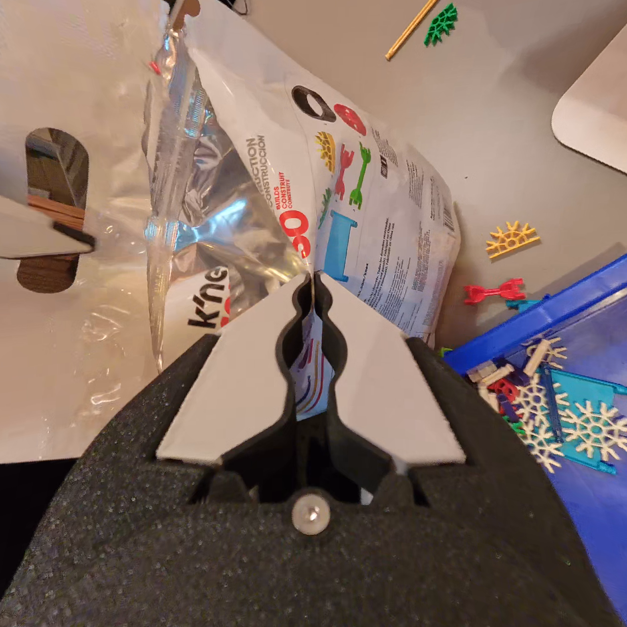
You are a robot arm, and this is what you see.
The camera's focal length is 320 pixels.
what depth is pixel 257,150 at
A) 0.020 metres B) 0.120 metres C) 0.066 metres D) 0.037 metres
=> B)
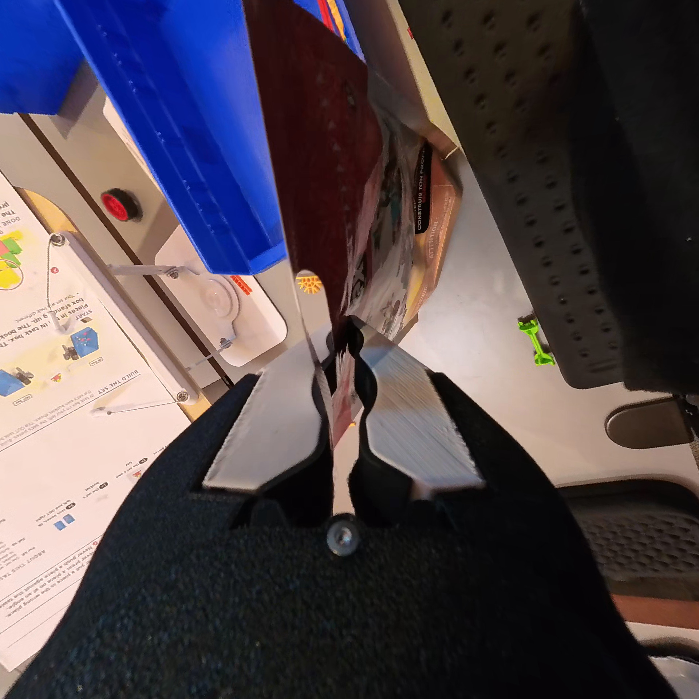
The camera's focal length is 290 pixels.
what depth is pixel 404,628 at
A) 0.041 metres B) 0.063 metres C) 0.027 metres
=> A)
